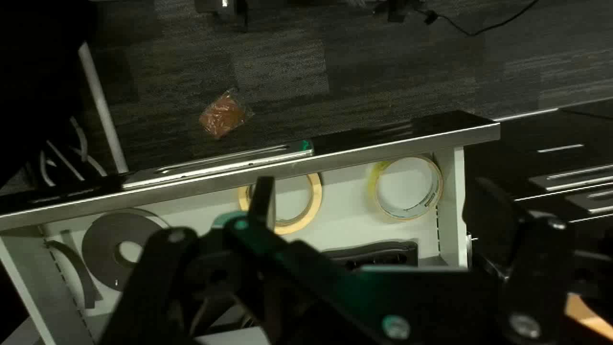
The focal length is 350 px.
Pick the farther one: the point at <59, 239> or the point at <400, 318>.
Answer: point at <59, 239>
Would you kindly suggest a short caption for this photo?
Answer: Robot gripper above an open drawer of tape rolls
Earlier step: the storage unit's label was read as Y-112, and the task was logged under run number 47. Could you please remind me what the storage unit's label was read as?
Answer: Y-112
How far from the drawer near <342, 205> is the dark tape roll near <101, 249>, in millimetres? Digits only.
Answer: 318
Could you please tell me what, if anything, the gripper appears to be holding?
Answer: Nothing that can be clearly seen
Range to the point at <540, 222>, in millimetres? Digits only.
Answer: 120
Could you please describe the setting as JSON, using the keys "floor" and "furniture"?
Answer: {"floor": "dark grey, carpet-like", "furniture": "open light-coloured drawer"}
